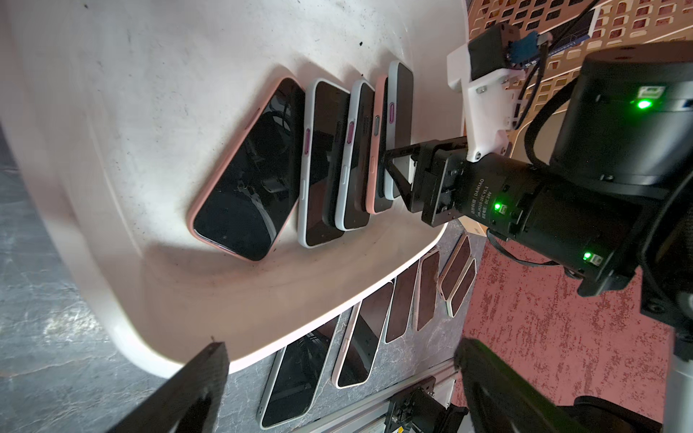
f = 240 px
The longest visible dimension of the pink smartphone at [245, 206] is 12.9 centimetres.
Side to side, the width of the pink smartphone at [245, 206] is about 7.0 centimetres.
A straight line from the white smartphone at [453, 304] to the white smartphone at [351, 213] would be 47.3 centimetres long.
